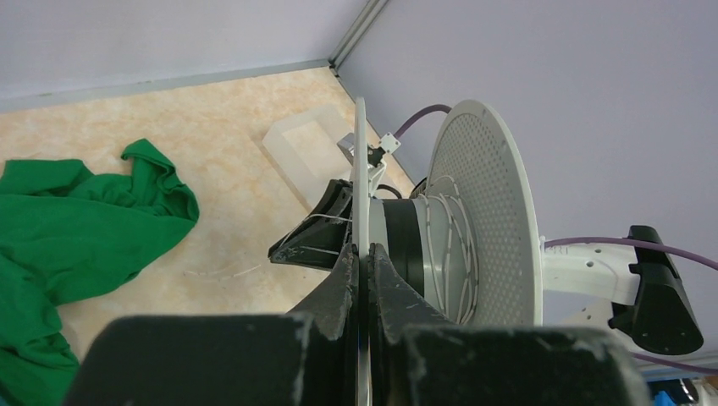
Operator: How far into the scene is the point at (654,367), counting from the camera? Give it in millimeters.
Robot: 794 mm
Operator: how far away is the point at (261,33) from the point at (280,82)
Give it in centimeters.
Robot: 11.0 cm
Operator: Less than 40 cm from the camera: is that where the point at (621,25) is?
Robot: No
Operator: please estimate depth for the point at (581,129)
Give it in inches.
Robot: 28.2 in
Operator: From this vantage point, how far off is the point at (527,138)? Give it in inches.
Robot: 30.7 in
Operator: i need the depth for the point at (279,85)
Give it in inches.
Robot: 31.1 in
